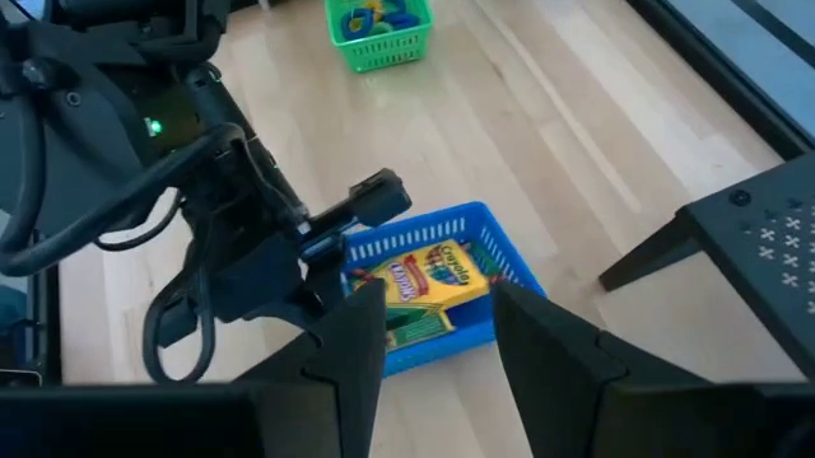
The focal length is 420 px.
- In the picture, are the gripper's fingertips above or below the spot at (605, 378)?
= above
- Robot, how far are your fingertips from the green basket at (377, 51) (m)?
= 0.418
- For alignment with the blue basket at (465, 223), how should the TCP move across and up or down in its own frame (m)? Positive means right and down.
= 0.040, 0.067
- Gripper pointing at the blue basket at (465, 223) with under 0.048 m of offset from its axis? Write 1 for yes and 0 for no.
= 0
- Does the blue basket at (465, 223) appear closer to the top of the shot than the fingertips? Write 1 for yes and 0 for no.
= 1
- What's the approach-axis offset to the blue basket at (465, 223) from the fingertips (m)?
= 0.239
